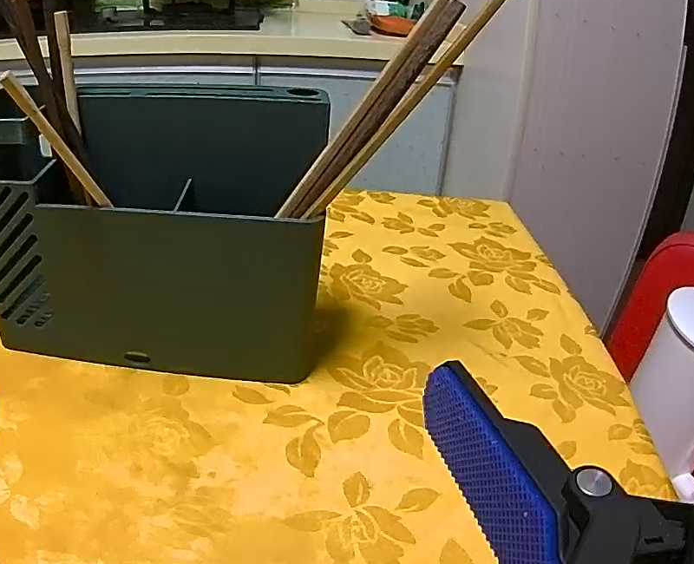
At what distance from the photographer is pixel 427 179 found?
3.529 feet

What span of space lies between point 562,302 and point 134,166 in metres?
0.358

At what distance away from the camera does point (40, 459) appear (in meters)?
0.243

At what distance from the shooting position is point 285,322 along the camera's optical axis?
0.299 meters

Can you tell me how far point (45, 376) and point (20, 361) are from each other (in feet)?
0.080

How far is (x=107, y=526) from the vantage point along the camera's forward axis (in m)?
0.221

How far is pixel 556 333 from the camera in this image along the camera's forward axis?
401 mm

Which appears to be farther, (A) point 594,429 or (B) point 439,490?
(A) point 594,429

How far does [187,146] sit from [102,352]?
0.463 ft

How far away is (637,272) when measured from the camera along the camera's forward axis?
97.2 cm

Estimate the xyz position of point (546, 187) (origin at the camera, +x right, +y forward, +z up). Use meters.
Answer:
(0.325, 0.808, 0.139)

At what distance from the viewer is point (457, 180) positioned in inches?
39.50

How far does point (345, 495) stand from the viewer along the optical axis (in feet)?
0.864

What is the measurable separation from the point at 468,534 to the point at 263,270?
0.178 m

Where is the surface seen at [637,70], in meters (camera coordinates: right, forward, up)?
(0.485, 0.716, 0.306)

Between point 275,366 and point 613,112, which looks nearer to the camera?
point 275,366

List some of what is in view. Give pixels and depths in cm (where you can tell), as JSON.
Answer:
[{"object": "yellow flowered tablecloth", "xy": [180, 523], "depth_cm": 23.3}, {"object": "dark green utensil holder", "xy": [163, 289], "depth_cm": 28.2}, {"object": "white lidded jug", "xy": [692, 376]}]

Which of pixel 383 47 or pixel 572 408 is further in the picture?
pixel 383 47
